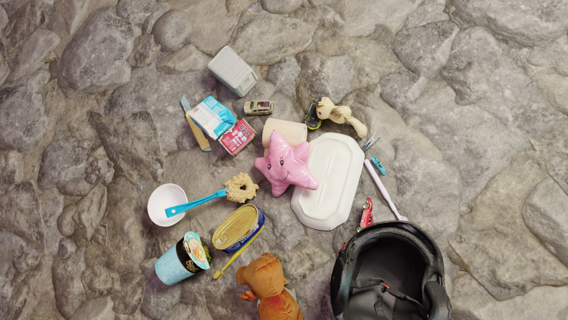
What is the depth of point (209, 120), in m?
1.131
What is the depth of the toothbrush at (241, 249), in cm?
108.1
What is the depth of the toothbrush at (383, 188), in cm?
103.1
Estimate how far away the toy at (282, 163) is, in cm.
105.6
